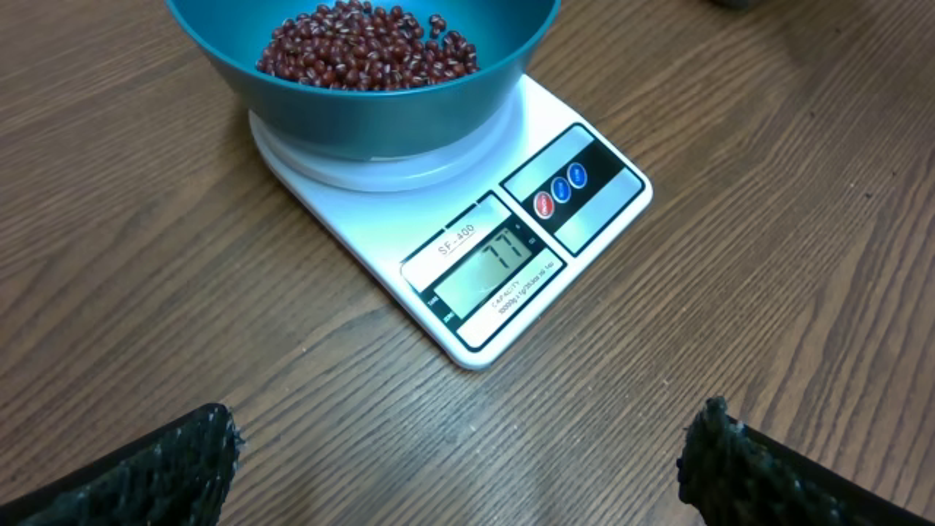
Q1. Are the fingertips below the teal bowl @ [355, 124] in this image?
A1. Yes.

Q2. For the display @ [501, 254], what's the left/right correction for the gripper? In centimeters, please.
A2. 1.6 centimeters right.

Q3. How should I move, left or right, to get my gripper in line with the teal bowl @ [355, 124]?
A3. Left.

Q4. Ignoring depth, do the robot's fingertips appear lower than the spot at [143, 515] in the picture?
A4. No.

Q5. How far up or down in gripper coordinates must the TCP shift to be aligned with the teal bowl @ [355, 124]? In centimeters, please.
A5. 4.0 centimeters up.

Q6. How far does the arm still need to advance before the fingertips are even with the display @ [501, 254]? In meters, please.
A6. Roughly 0.143 meters.

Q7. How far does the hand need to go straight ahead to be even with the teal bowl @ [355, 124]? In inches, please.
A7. Roughly 4.6 inches.

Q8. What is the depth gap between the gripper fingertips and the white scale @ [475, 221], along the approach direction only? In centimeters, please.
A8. Roughly 15.4 centimeters.

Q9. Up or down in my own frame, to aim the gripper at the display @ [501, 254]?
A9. Down.

